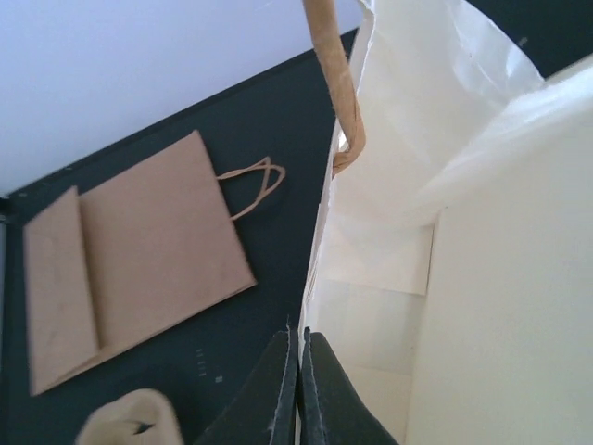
1. So is the bag at (445, 232) further from the camera than 11 cm, would you say? Format: JSON
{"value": true}
2. So is pixel (121, 295) further from the camera than 20 cm, would you say? Format: JSON
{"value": true}
3. So is pixel (466, 346) further from the camera than 40 cm, would you say? Format: JSON
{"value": false}
4. So is pixel (534, 191) further from the camera than 30 cm, would you say? Format: JSON
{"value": false}
5. So is pixel (267, 13) further from the camera than 31 cm, would you say? Format: JSON
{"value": true}
